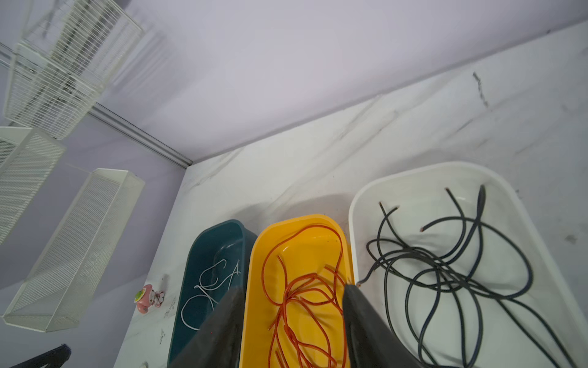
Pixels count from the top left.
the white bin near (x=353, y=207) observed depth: 27.8 cm
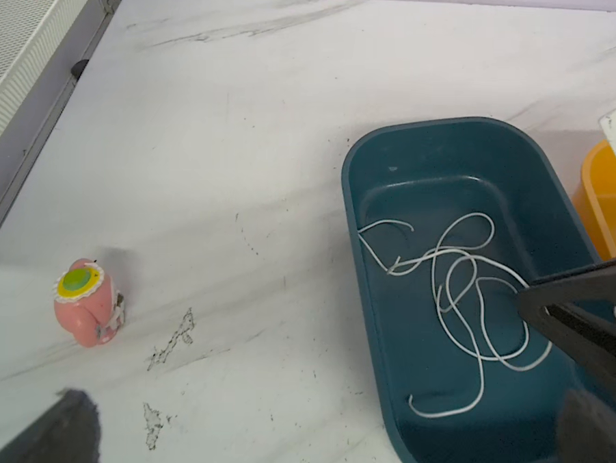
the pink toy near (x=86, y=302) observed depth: 32.4 cm
